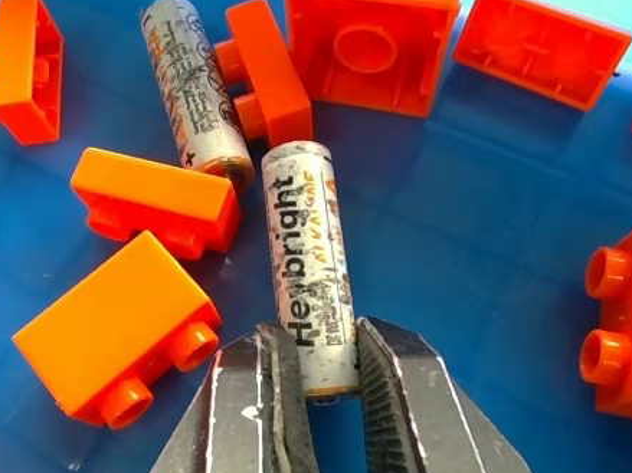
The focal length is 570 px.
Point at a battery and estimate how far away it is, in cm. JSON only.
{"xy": [199, 105], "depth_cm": 11.5}
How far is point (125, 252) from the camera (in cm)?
10.4
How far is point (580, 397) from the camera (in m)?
0.102
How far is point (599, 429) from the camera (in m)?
0.100
